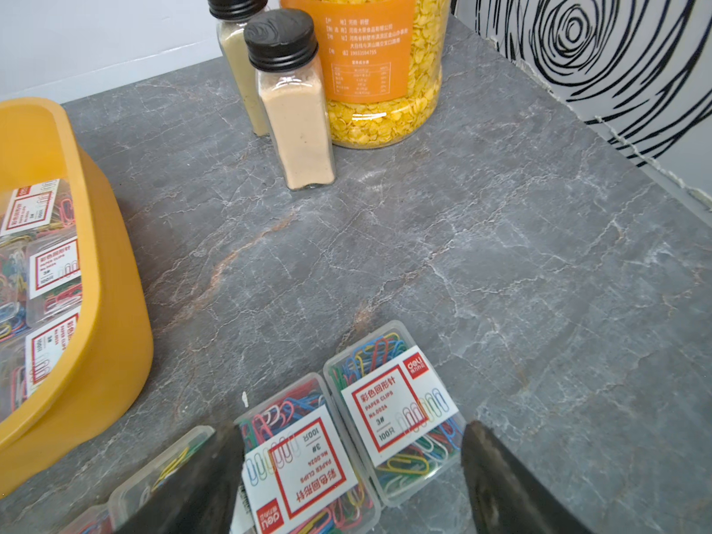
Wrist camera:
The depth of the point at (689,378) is 17.1 centimetres.
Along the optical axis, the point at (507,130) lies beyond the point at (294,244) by 4.4 centimetres.
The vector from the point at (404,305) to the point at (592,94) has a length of 31.6 centimetres.
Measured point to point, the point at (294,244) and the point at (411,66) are 15.0 centimetres apart.
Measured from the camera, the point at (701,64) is 23.9 centimetres away.
